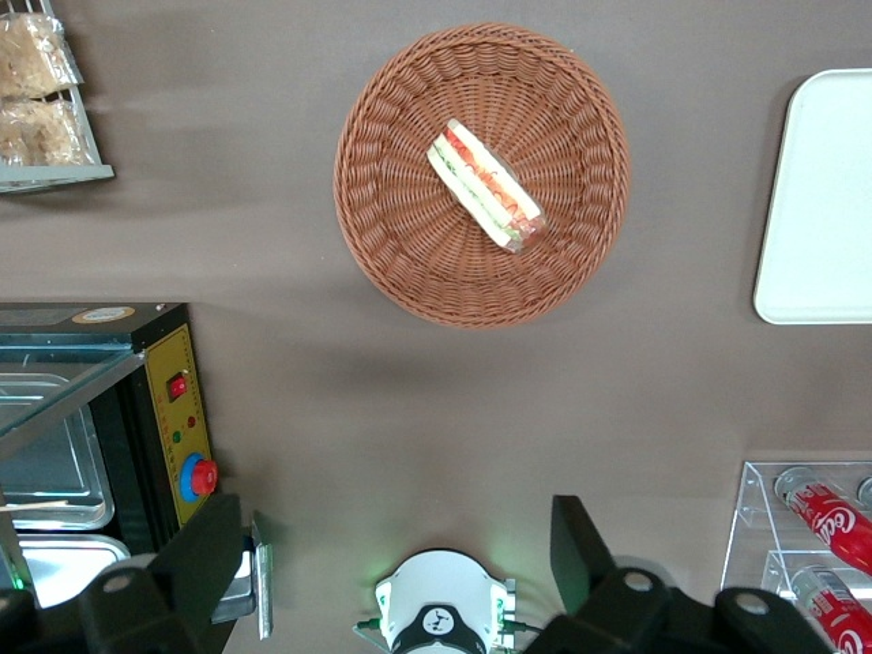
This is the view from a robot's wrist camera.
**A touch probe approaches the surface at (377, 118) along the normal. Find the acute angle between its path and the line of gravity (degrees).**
60

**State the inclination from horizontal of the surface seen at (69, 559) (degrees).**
2

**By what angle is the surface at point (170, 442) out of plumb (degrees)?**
0

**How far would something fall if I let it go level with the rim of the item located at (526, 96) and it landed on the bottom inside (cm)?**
4.7

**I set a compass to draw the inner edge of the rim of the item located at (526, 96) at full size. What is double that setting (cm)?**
27.5

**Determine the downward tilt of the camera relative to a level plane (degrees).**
71

